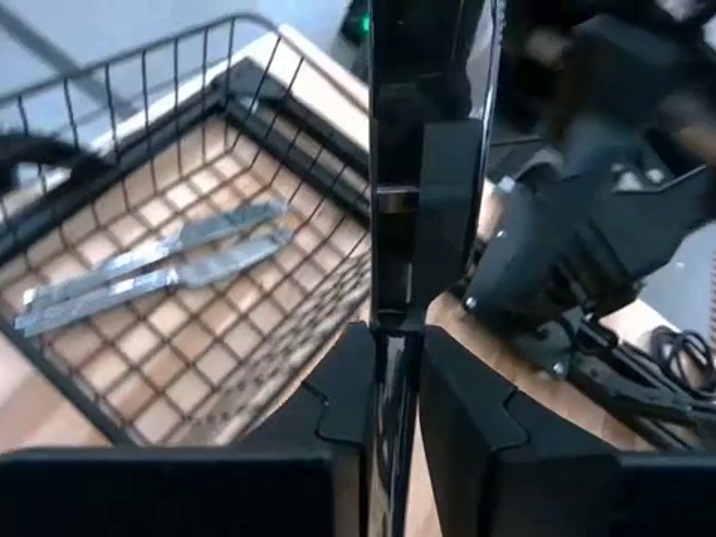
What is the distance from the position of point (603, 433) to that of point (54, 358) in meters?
0.497

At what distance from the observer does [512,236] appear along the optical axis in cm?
53.0

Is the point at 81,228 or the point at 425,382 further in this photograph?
the point at 81,228

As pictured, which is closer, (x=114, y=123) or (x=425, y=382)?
(x=425, y=382)

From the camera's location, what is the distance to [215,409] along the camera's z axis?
347 millimetres

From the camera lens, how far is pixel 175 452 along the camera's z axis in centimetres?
3.6

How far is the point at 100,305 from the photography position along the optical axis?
0.342 metres

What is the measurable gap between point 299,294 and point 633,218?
0.276 metres

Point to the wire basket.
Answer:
(154, 54)

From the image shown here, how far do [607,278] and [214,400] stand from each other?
1.036ft

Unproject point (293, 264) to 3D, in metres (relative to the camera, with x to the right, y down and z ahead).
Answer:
(-0.058, -0.003, 0.434)

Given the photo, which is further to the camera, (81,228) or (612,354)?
(612,354)

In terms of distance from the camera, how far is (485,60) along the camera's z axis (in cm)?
7.3

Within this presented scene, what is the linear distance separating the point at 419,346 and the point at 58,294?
32.7cm

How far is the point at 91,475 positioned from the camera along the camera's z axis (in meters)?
0.034

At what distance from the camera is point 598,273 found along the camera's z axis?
0.387 meters

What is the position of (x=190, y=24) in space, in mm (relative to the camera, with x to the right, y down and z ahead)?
(-621, -902, 1773)

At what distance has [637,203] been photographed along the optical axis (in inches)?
14.84

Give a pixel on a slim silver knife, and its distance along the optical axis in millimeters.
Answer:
(425, 178), 83 millimeters
